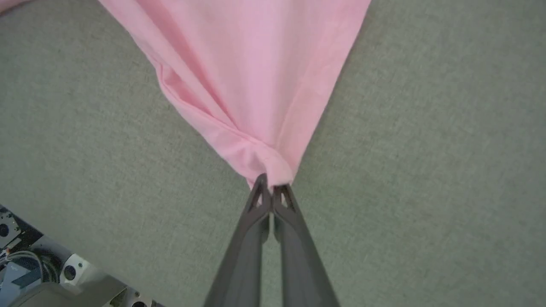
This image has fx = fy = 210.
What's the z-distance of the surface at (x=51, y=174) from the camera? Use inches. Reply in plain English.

Along the camera's viewing axis, the surface at (x=51, y=174) is 5.7 inches out.

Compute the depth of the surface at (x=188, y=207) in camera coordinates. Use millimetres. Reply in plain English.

The surface at (x=188, y=207) has a depth from the camera of 139 millimetres.

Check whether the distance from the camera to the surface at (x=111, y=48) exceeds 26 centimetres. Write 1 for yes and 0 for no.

0

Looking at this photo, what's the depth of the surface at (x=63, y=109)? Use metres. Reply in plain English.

In camera coordinates, the surface at (x=63, y=109) has a depth of 0.138 metres.

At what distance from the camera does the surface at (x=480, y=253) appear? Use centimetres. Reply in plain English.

The estimated depth of the surface at (x=480, y=253) from the camera is 13.1 centimetres.

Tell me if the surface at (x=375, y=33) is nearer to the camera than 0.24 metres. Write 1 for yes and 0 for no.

1

